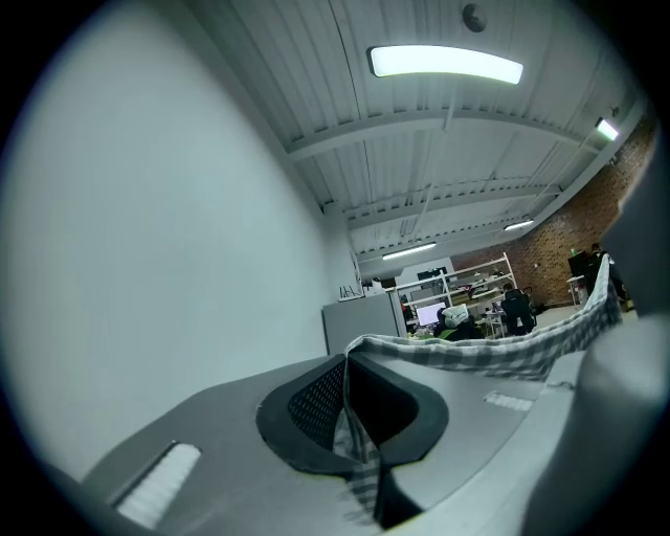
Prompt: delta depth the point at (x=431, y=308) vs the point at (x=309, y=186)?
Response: The point at (x=431, y=308) sits 3.3 ft further back.

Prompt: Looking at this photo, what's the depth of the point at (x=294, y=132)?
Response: It's 3.6 ft away.

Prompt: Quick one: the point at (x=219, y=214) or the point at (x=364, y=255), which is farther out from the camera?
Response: The point at (x=364, y=255) is the farther one.

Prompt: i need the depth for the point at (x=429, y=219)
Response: Approximately 9.2 ft.

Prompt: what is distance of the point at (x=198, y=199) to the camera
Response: The point at (x=198, y=199) sits about 1.2 ft away.

